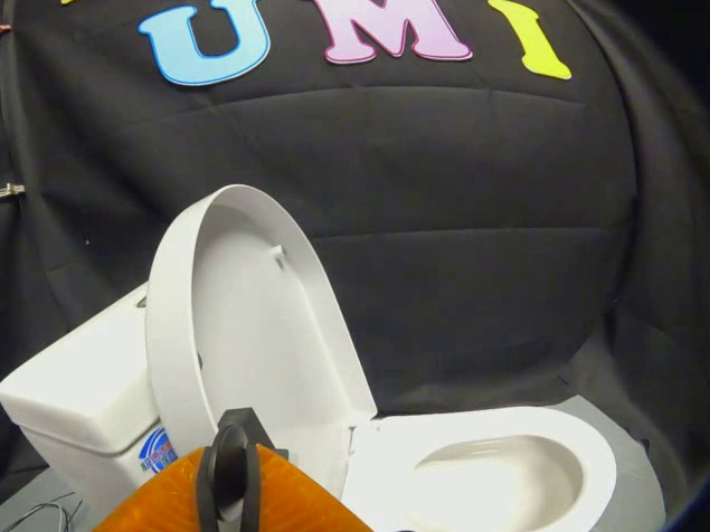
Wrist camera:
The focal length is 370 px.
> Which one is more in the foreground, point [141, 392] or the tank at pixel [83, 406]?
It's the tank at pixel [83, 406].
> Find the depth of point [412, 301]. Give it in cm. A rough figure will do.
I'd say 87 cm.
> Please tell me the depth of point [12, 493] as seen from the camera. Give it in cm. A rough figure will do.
Around 52 cm.
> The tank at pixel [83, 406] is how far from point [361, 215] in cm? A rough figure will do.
Looks like 72 cm.
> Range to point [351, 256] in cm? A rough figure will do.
Its depth is about 83 cm.
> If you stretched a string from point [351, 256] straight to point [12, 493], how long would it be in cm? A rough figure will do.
Roughly 130 cm.
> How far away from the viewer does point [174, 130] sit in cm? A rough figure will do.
72 cm, roughly.
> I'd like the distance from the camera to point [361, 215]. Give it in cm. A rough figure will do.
It's 80 cm away.
